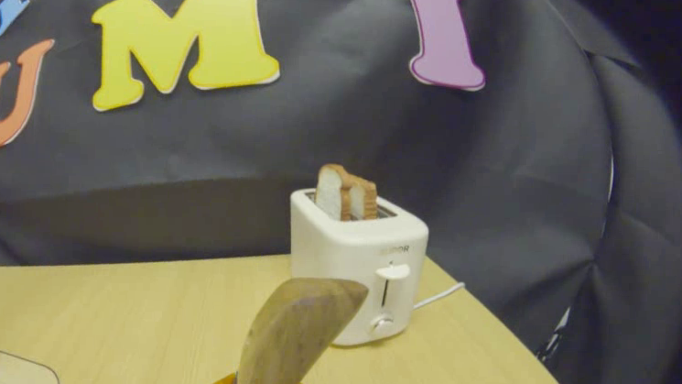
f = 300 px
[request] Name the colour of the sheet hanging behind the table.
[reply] black
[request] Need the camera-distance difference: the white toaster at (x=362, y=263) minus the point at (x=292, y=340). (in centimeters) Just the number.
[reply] 21.5
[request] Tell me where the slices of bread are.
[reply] The slices of bread are in the slots of the white toaster.
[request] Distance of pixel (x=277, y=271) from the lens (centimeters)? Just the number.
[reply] 50.2
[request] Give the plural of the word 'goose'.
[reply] geese
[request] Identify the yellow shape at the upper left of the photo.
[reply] a letter M
